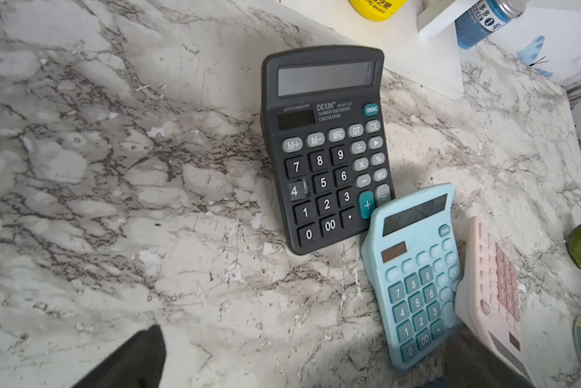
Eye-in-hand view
**Question:** In the camera image, which one lacks the other on its left side: the black calculator at (323, 129) or the keys-up blue calculator at (411, 262)?
**Answer:** the black calculator

**Question:** To centre the pink calculator at (486, 298) in the shot, which way should the camera pan, left or right?
**Answer:** right

**Question:** If crop_x is updated from the pink calculator at (486, 298)'s center x to the black calculator at (323, 129)'s center x, does the crop move toward the right or left?
**Answer:** left

